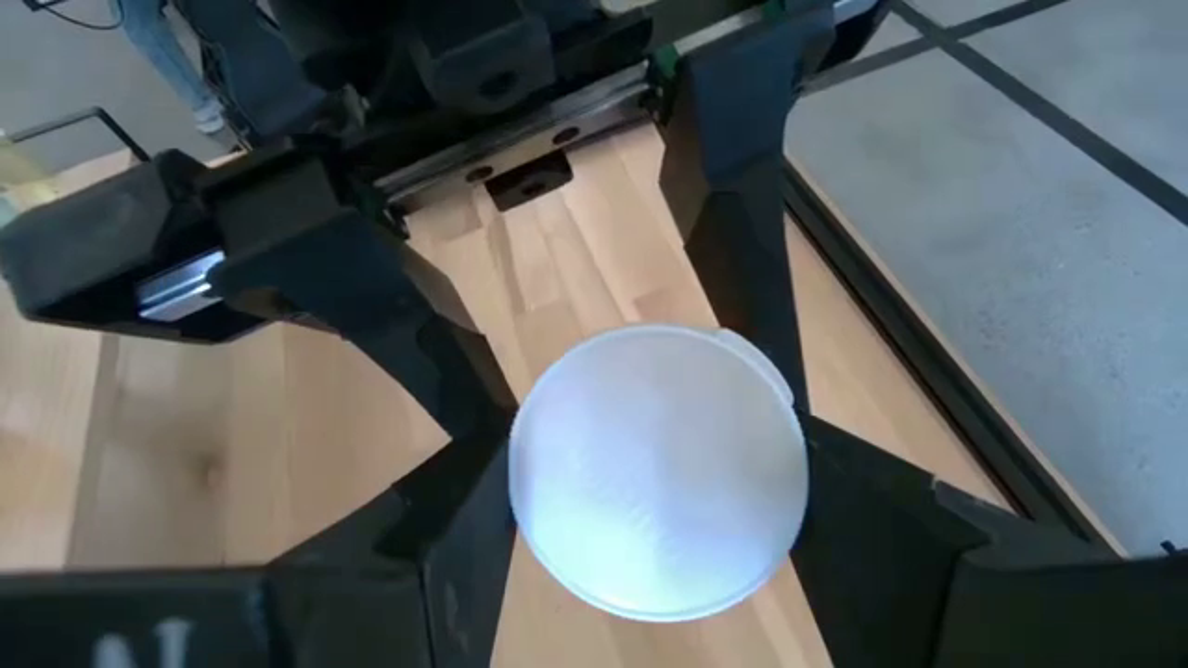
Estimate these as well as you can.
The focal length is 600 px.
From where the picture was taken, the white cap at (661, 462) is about 8.6 centimetres away.
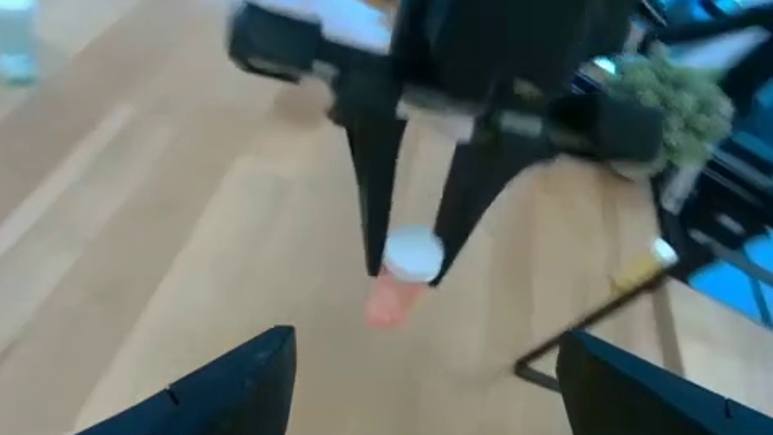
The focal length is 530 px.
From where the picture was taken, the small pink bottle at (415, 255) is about 24.9 centimetres away.
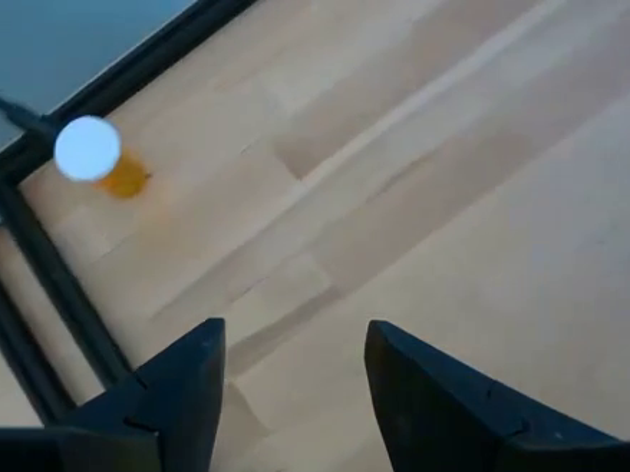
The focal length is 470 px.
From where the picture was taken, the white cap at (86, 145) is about 32.3 centimetres away.
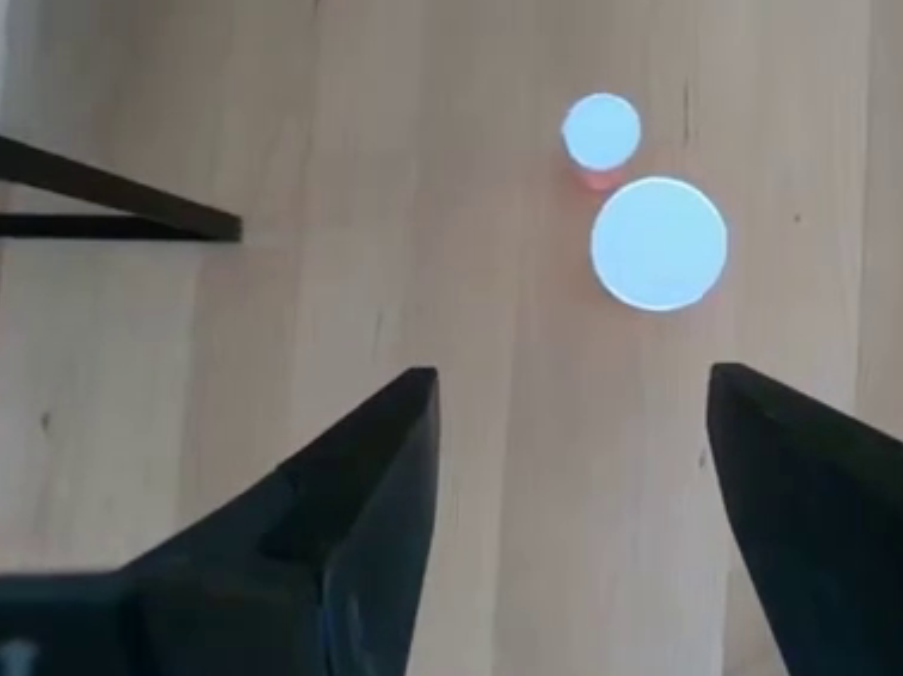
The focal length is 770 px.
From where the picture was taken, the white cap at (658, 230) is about 26.4 centimetres away.
